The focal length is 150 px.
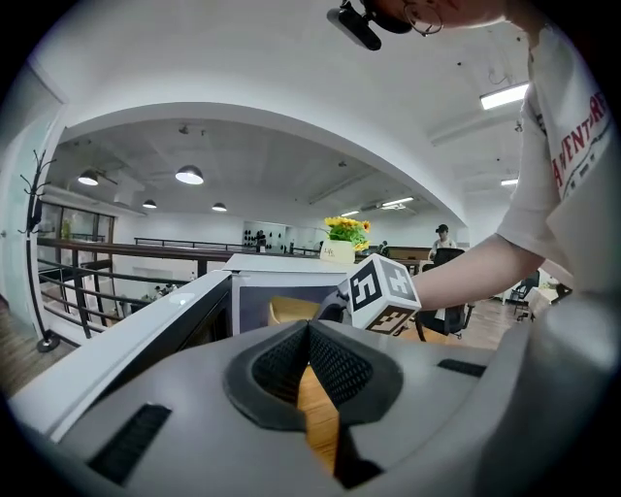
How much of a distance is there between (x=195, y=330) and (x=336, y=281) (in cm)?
26.6

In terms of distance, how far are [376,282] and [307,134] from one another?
1456 mm

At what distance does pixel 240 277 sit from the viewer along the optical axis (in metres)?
0.229

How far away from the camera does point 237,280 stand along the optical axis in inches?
8.91

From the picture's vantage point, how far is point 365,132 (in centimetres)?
126.7

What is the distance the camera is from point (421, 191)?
6.163 ft

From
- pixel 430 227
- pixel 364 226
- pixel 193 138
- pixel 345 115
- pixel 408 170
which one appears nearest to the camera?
pixel 364 226

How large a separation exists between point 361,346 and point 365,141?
1.744 meters

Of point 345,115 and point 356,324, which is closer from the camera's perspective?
point 356,324

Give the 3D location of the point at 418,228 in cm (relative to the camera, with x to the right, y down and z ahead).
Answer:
(367.6, -67.1, 425.2)

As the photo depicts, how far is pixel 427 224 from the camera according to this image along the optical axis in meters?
4.068

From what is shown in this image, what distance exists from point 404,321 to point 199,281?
24.9 centimetres

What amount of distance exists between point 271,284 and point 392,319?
0.198m

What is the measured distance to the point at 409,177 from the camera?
5.197 ft

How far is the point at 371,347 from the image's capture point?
0.065 m

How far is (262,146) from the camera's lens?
2.643 meters

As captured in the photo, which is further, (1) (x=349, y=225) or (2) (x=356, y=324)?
(1) (x=349, y=225)

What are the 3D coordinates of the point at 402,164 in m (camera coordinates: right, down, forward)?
(1.164, -1.057, 1.514)

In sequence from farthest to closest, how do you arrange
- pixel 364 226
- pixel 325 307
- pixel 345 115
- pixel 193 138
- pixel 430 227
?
pixel 430 227 > pixel 193 138 > pixel 345 115 > pixel 364 226 > pixel 325 307

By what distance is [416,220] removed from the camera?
4.297 metres

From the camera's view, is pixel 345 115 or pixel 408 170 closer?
pixel 345 115

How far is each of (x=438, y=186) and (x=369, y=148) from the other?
6.067ft

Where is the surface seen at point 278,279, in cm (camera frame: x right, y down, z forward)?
(-5.5, 5.6, 25.9)
